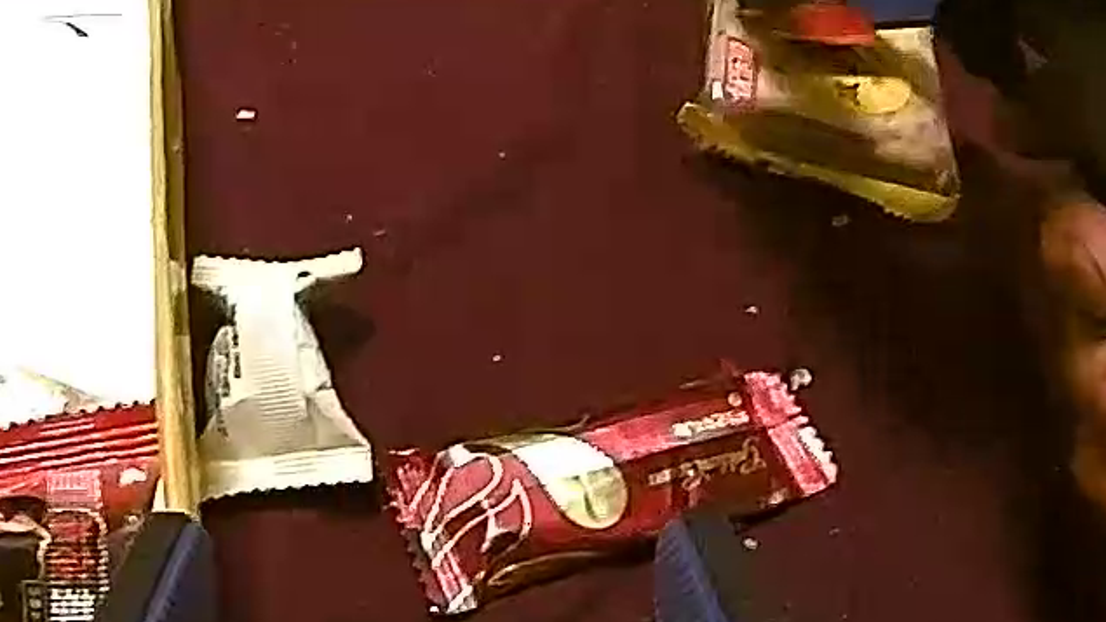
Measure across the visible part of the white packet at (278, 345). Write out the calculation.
Real span ~ 4.3 cm
Endpoints: (273, 262), (288, 492)
Span in pixels = sqrt((288 - 273)**2 + (492 - 262)**2) = 230 px
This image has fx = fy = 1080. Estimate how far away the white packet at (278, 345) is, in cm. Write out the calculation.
Depth = focal length * real span / span in pixels = 1080 * 4.3 / 230 = 20.2 cm
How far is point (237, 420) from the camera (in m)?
0.188
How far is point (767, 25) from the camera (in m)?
0.277
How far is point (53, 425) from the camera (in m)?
0.167
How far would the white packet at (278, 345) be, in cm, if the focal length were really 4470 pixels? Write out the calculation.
Depth = focal length * real span / span in pixels = 4470 * 4.3 / 230 = 83.6 cm
